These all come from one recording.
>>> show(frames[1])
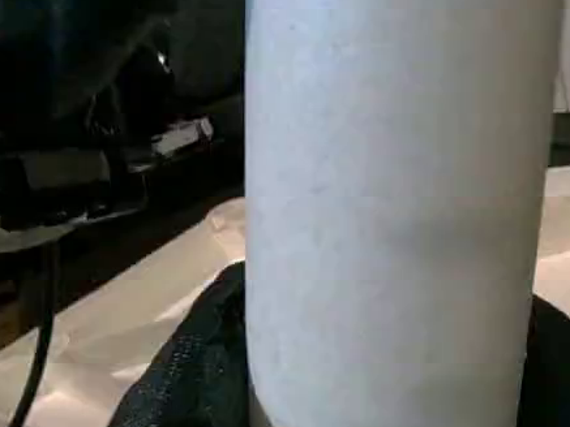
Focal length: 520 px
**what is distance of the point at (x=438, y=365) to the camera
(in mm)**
62 mm

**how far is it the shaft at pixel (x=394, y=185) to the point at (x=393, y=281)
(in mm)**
12 mm

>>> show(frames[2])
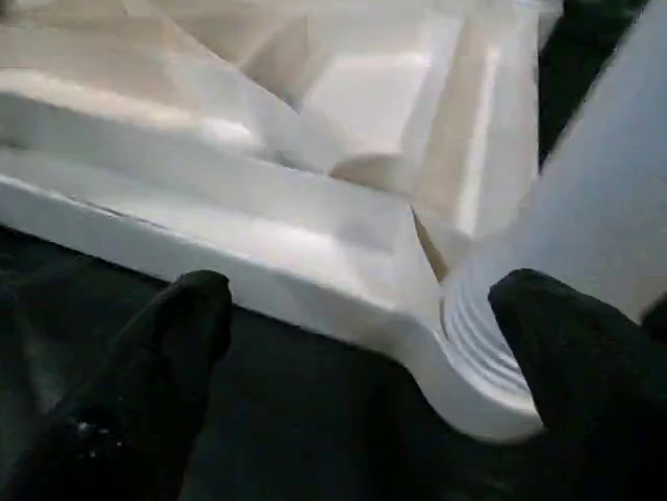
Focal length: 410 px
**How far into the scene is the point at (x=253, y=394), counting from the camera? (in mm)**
180 mm

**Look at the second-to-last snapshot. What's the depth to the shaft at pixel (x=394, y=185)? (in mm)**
58 mm

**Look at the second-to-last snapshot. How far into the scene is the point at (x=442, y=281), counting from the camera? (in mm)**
60 mm

